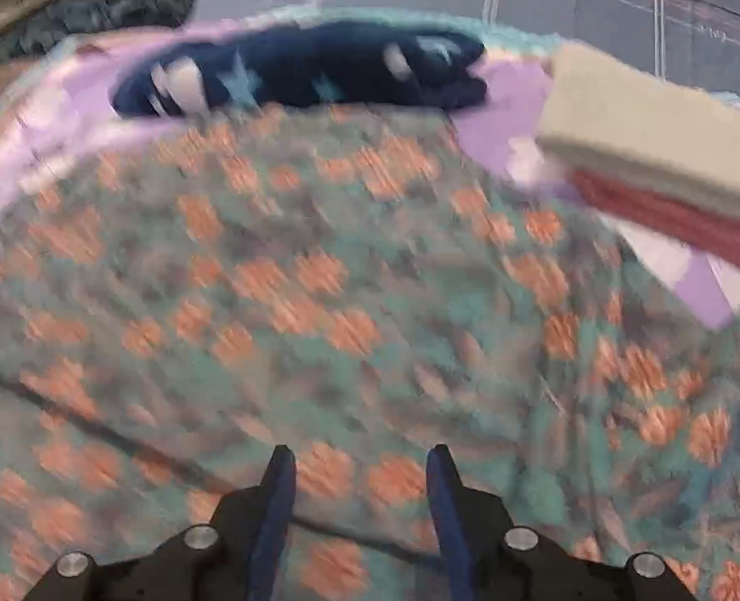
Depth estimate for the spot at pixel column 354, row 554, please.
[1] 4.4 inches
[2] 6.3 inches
1
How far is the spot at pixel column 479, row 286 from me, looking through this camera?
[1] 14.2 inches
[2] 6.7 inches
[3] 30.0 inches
2
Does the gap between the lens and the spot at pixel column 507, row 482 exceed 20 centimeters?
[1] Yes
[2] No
2
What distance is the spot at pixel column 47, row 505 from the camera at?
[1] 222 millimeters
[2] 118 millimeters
2
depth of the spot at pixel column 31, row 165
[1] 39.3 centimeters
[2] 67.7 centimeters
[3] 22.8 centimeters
1
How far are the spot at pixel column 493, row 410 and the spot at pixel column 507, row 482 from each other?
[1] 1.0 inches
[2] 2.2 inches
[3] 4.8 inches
1
